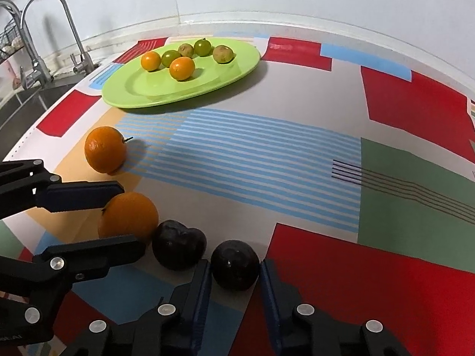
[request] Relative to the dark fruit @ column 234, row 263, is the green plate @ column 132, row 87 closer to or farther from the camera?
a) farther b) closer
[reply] a
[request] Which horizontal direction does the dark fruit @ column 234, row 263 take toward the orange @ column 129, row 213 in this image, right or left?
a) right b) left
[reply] b
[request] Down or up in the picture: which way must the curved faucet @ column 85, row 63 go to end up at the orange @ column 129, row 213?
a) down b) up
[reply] a
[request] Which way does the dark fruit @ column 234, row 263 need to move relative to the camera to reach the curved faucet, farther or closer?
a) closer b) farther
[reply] b
